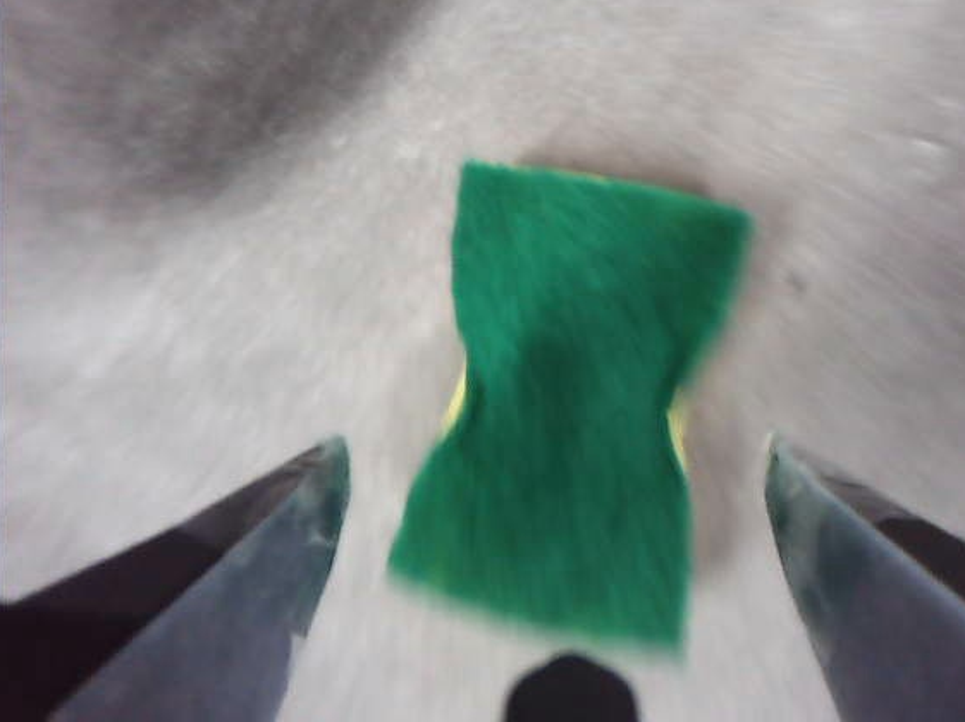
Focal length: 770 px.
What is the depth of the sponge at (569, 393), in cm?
17.1
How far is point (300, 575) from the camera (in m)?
0.111
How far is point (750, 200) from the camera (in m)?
0.207
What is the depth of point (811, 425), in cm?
20.3
